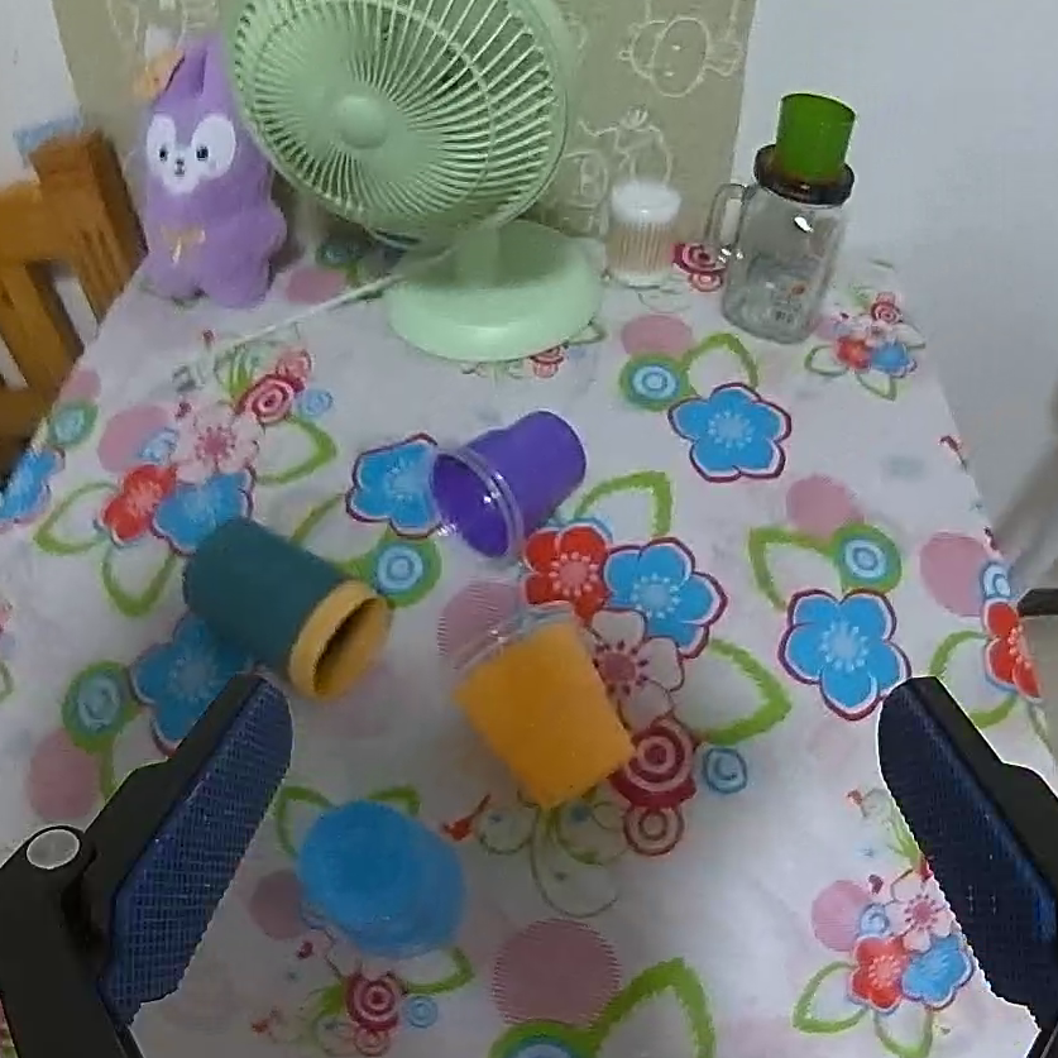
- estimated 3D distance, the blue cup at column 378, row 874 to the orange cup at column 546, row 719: 106 millimetres.
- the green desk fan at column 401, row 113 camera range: 374 millimetres.
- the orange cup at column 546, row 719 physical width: 62 millimetres.
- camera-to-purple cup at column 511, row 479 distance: 419 millimetres.
